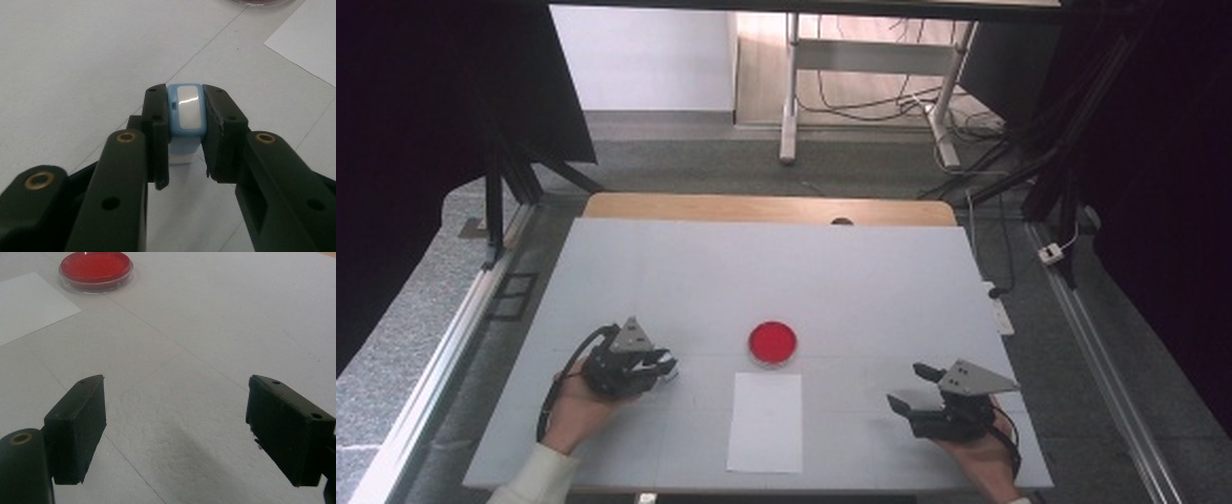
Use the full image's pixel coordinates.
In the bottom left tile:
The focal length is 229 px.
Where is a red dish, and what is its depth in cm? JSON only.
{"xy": [97, 269], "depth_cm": 24.4}
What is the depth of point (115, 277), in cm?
23.1
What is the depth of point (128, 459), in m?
0.13
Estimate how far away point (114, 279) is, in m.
0.23
